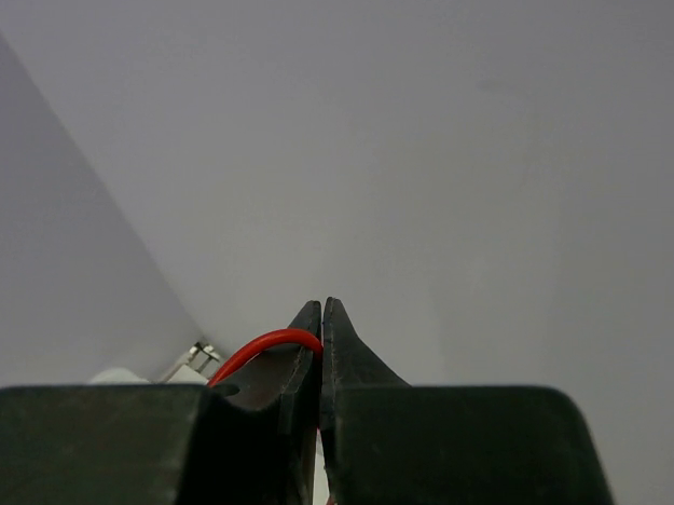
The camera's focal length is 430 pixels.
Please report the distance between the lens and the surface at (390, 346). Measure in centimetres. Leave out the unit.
41.4
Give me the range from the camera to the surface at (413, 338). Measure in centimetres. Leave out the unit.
38.5
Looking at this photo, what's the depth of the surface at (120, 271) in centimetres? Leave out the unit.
57.3
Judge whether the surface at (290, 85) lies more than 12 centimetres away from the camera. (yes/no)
yes
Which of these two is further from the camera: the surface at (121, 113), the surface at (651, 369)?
surface at (121, 113)
